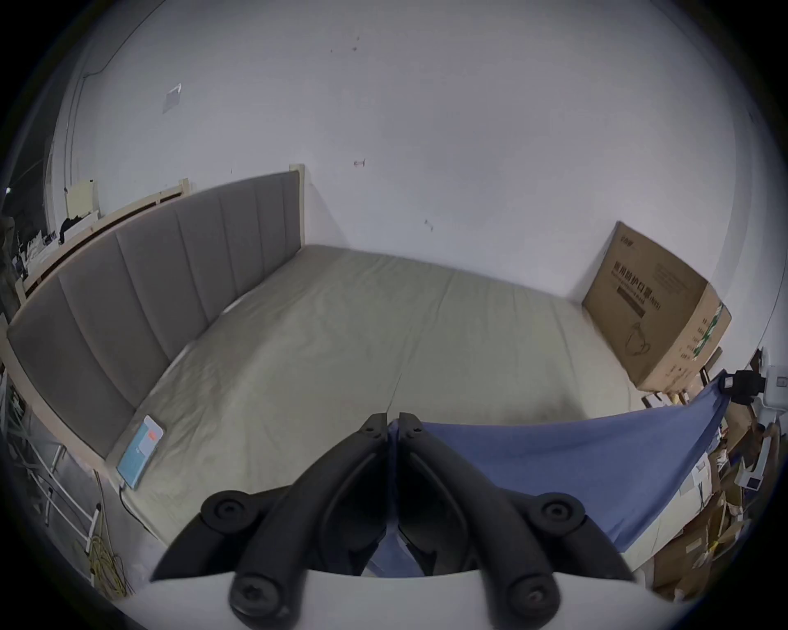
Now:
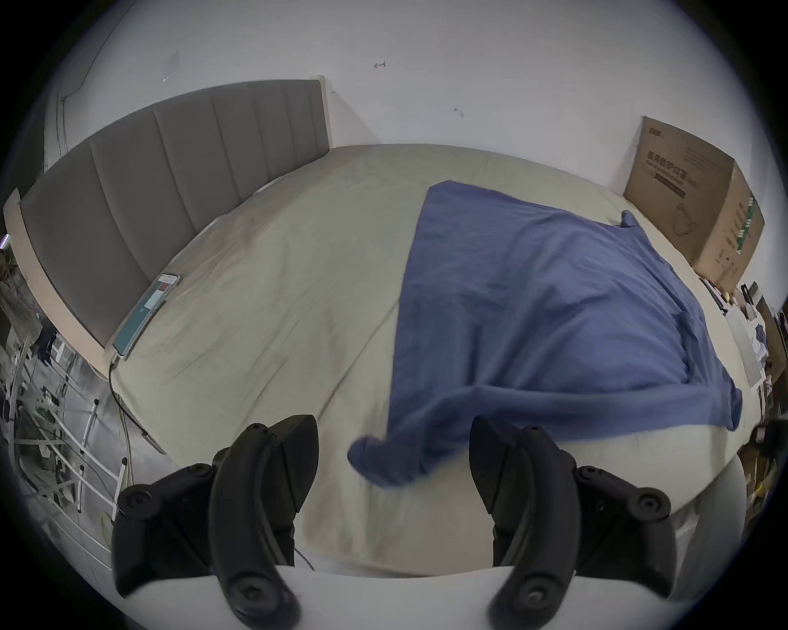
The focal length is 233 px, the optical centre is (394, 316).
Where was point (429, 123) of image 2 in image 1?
[398, 234]
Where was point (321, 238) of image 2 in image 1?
[274, 433]
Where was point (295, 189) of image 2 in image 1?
[256, 332]
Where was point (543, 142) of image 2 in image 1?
[508, 258]
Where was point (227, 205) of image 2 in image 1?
[195, 332]
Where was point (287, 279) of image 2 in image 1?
[252, 474]
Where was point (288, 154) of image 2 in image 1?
[256, 266]
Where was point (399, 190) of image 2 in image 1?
[345, 365]
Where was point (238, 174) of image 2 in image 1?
[205, 299]
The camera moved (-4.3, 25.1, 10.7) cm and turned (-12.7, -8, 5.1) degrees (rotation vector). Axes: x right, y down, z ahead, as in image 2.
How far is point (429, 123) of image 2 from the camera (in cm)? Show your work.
In image 1: (398, 234)
Lens distortion: too large to triangulate
Depth: about 77.0 cm
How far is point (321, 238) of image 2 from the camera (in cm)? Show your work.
In image 1: (274, 433)
Lens distortion: too large to triangulate
Depth: about 30.7 cm
